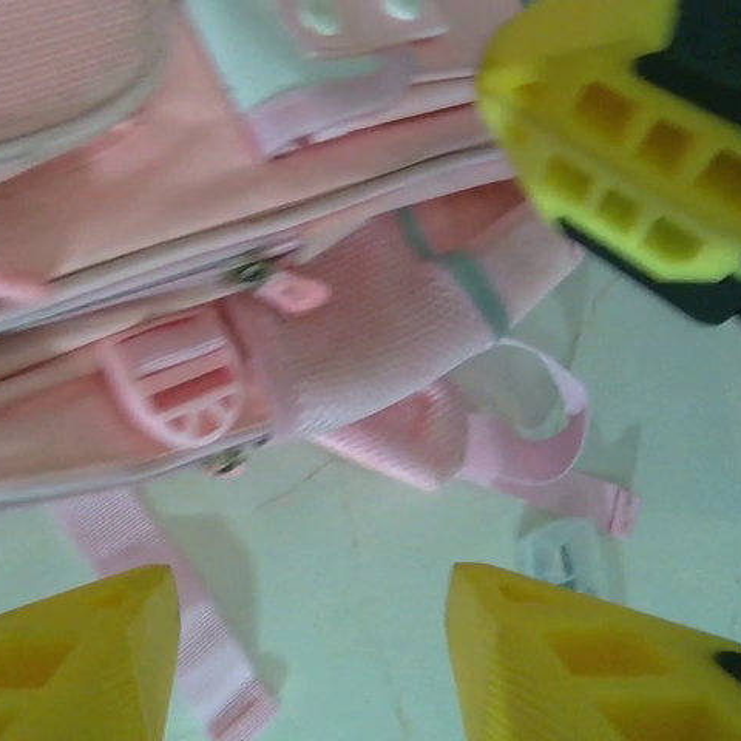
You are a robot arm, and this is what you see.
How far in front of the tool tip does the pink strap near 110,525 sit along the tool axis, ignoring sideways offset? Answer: 3.6 in
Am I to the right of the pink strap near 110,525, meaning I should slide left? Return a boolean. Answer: True
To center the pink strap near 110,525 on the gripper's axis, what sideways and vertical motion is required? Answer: Left 2.7 in and down 2.6 in
